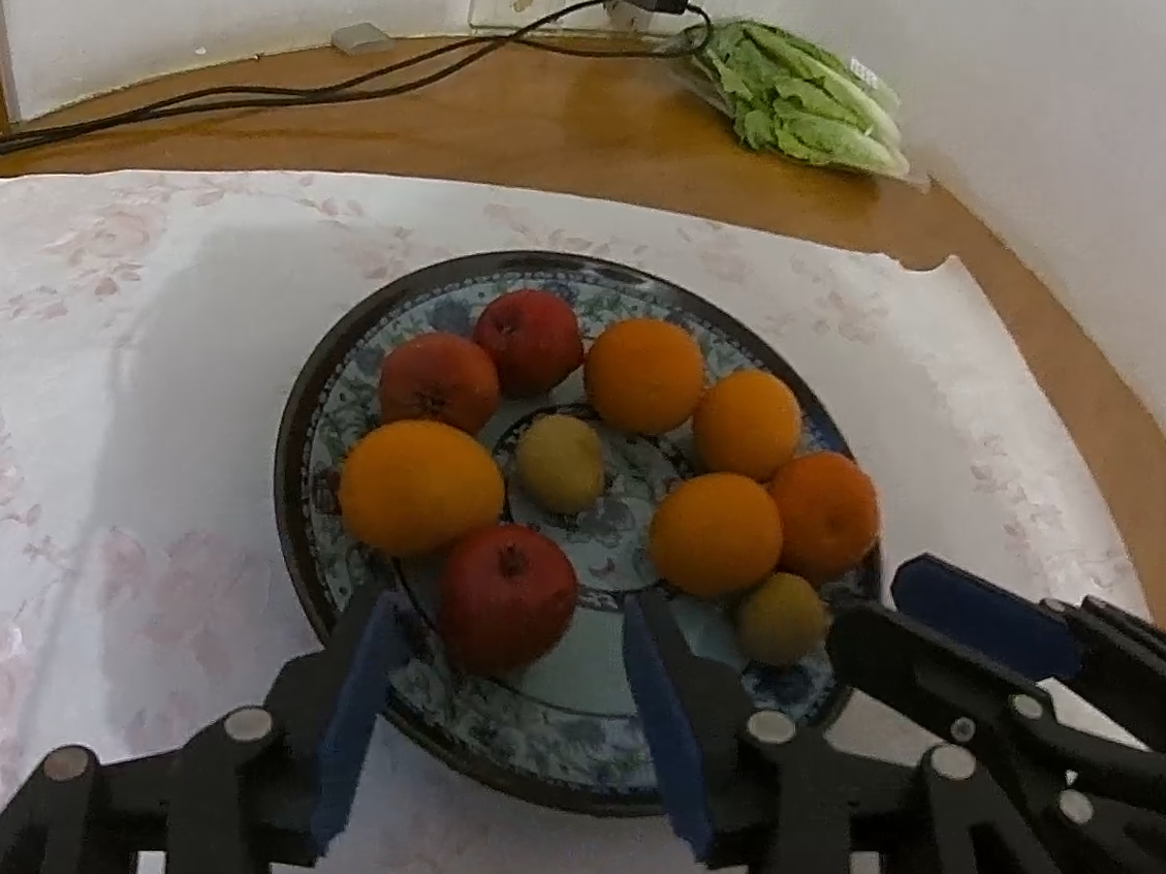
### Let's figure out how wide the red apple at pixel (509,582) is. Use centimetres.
2.8 cm.

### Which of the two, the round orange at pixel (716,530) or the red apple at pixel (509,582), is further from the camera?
The round orange.

